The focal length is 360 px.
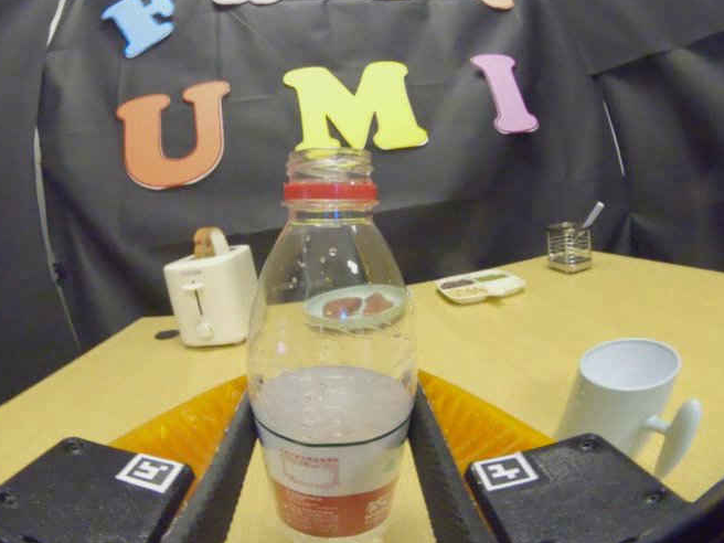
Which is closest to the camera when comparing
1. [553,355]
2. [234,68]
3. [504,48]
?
[553,355]

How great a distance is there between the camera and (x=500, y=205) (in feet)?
2.981

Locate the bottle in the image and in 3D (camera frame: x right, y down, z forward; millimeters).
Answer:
[330, 359], at (-9, 29, 102)

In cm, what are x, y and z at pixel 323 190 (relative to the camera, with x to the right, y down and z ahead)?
(-1.1, -2.7, 10.1)

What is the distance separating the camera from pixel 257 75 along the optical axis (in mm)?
781

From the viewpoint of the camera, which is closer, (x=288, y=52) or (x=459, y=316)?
(x=459, y=316)

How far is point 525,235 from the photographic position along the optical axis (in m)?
0.935

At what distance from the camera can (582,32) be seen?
2.789 feet

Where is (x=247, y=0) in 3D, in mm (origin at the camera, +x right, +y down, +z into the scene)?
(-323, -921, 741)

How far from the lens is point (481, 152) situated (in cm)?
88.1

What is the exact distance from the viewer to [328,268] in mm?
103

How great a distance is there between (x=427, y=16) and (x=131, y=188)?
3.439ft

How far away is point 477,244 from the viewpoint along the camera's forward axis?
905mm

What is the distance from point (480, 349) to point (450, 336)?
0.058 m

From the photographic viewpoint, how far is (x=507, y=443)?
0.299 feet

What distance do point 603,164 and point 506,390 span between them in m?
1.062

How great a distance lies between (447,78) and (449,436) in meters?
1.035

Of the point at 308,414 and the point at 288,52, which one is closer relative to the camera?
the point at 308,414
